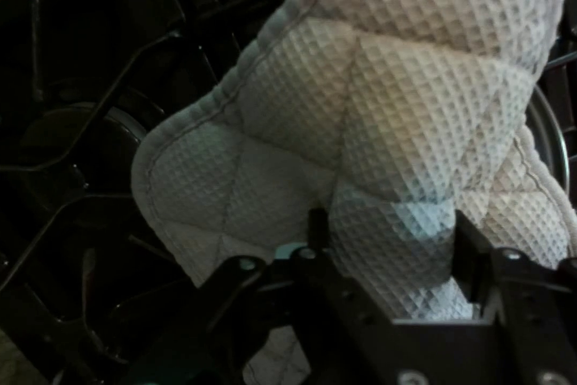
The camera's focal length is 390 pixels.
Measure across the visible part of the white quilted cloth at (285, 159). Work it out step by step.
Actual size ≈ 17.2 cm
Opposite edges: (135, 159), (538, 159)
Apparent size = 538 - 135 = 403 px
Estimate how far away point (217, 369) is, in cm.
8.1
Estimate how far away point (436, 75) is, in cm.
12.7
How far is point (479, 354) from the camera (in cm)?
8.6
